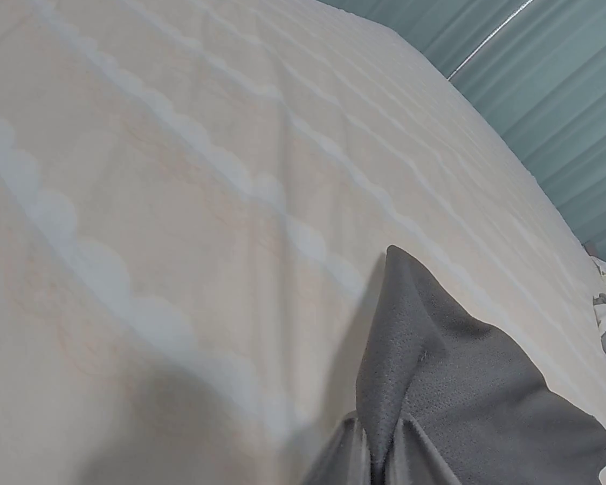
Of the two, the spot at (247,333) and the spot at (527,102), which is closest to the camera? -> Between the spot at (247,333) and the spot at (527,102), the lens is nearest to the spot at (247,333).
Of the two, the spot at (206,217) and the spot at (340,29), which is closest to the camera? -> Between the spot at (206,217) and the spot at (340,29), the lens is nearest to the spot at (206,217).
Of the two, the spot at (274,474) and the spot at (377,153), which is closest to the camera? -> Between the spot at (274,474) and the spot at (377,153), the lens is nearest to the spot at (274,474).
